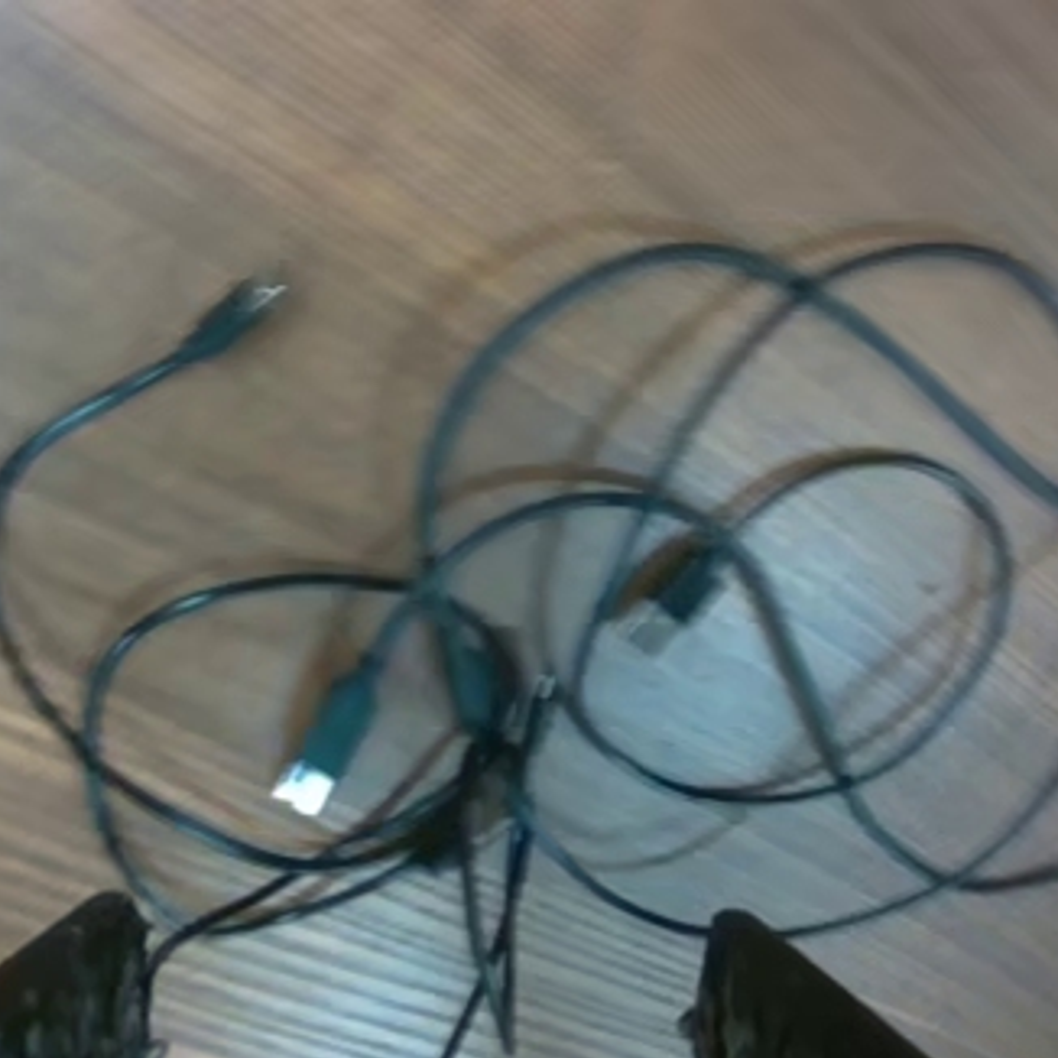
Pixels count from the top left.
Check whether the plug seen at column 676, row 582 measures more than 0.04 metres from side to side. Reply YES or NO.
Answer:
NO
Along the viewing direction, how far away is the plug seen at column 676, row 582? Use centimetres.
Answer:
Around 29 centimetres.
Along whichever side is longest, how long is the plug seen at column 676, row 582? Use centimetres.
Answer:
About 3 centimetres, I think.
